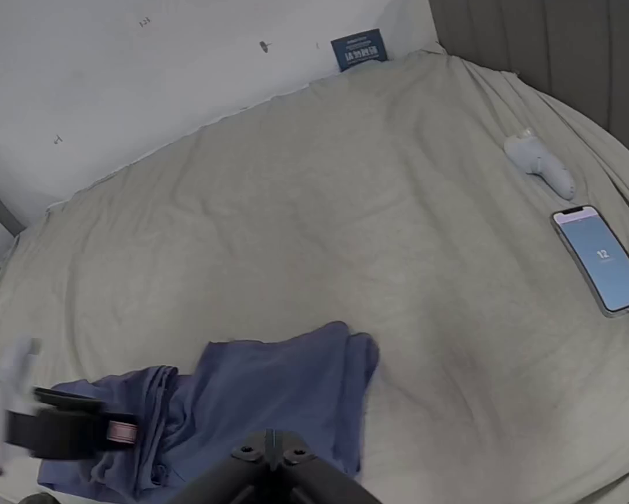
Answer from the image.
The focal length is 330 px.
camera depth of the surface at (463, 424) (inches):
8.9
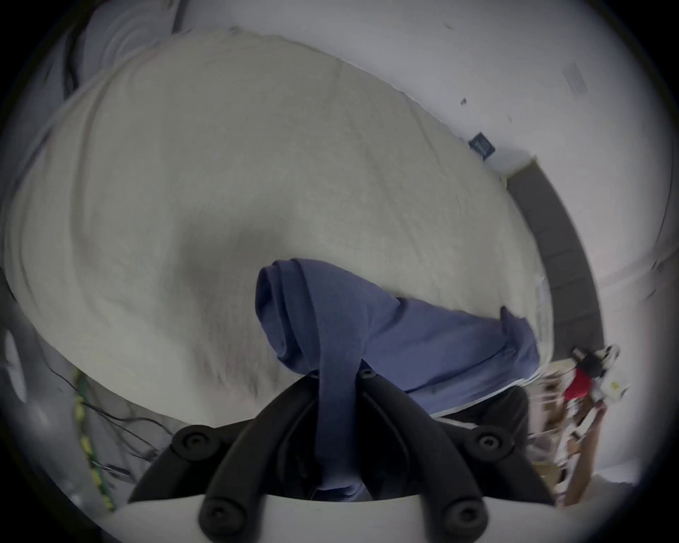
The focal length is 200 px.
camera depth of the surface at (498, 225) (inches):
20.9
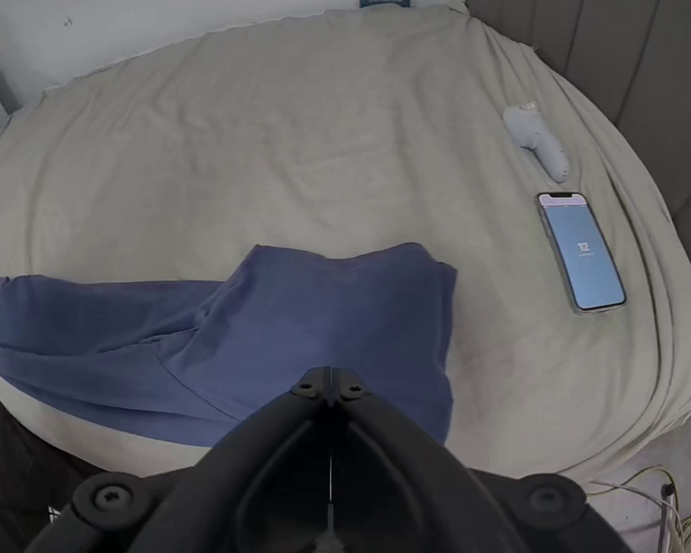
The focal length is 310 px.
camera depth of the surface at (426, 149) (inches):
14.0
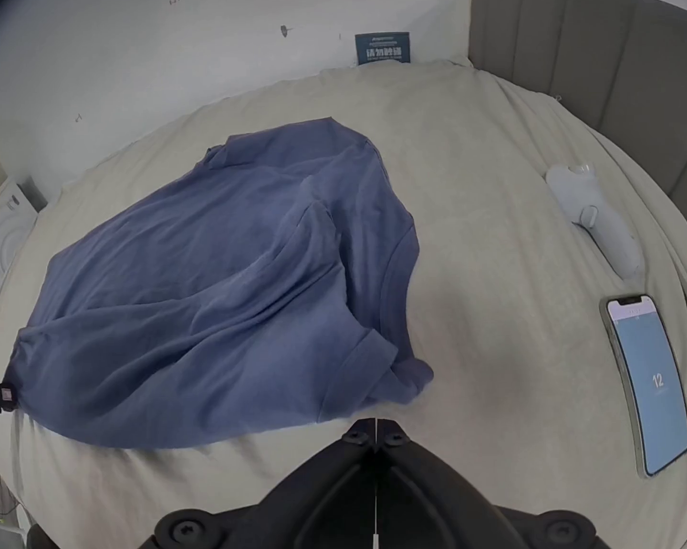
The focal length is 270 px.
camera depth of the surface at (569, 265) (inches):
6.5
